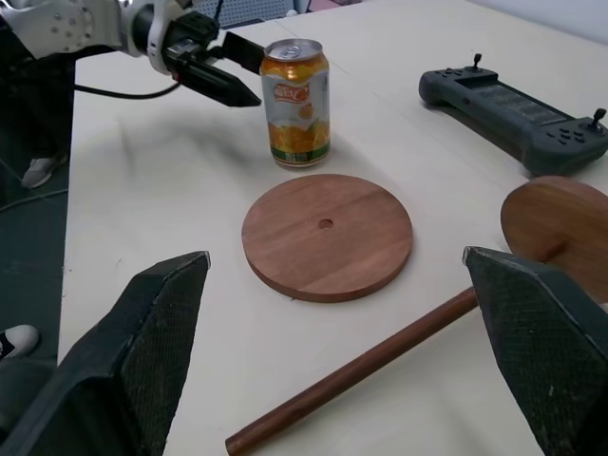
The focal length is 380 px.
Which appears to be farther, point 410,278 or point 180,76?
point 180,76

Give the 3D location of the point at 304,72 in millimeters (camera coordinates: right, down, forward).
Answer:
(4, -133, 319)

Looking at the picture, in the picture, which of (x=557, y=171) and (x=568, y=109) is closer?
(x=557, y=171)

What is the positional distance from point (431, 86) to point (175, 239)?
0.348 m

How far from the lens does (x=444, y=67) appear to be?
551 mm

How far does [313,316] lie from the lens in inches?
10.30

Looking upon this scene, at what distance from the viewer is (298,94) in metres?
0.329

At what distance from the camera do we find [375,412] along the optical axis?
0.213 meters

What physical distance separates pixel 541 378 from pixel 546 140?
0.342 metres

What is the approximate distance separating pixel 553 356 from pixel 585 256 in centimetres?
20.7

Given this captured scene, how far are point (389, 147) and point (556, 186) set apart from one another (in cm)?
19.9

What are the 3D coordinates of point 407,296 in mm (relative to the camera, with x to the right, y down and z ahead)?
(77, 49, 269)

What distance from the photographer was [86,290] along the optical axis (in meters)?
0.291

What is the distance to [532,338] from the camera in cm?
7.3

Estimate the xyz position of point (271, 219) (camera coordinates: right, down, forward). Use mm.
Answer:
(-24, -7, 319)

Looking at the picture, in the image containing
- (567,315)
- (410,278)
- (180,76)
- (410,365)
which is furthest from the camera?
(180,76)

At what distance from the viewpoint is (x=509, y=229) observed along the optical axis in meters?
0.272

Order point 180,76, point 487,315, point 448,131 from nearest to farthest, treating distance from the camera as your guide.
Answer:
point 487,315 → point 180,76 → point 448,131

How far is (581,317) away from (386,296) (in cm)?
21.0

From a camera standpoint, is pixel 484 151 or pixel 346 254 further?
pixel 484 151

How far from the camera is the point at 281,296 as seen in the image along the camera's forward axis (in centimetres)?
27.5

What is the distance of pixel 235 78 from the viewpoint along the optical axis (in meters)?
0.328

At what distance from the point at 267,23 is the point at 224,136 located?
452 mm
